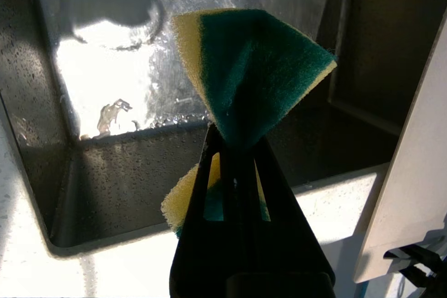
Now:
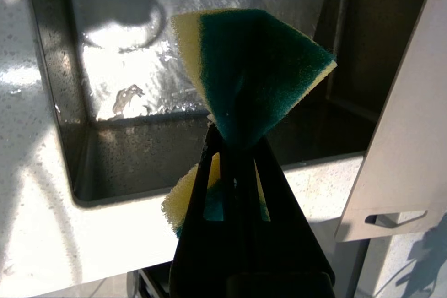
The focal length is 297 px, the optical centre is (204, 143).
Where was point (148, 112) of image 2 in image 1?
[137, 127]
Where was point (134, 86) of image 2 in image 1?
[119, 101]
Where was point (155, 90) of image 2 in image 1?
[144, 102]
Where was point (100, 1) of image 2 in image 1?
[76, 8]
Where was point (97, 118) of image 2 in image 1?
[80, 137]
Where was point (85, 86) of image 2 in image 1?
[64, 103]
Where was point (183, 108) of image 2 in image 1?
[175, 121]
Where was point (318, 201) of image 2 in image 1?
[325, 223]
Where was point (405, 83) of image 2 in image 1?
[421, 95]
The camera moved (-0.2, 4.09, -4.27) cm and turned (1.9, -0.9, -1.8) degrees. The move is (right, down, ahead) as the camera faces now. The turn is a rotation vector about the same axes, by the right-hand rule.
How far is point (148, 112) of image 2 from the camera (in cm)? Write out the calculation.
In image 1: (137, 127)
Lens distortion: small
Without the rotation = (137, 127) rotated by (-1.9, 0.9, 1.8) degrees = (142, 135)
Shift in y = 135 - 112 = 23 px
Pixels from centre = 135 - 143 = -8 px
Depth = (focal length · move down - pixels from centre · move ahead) / shift = (297 · 4.09 - (-8) · (-4.27)) / 23 = (1214.73 - 34.16) / 23 = 1180.57 / 23 = 51.3 cm
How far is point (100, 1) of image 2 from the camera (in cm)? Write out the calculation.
In image 1: (76, 8)
Lens distortion: small
Without the rotation = (76, 8) rotated by (-1.9, 0.9, 1.8) degrees = (87, 17)
Shift in y = 17 - 1 = 16 px
Pixels from centre = 17 - 143 = -126 px
Depth = (focal length · move down - pixels from centre · move ahead) / shift = (297 · 4.09 - (-126) · (-4.27)) / 16 = (1214.73 - 538.02) / 16 = 676.71 / 16 = 42.3 cm
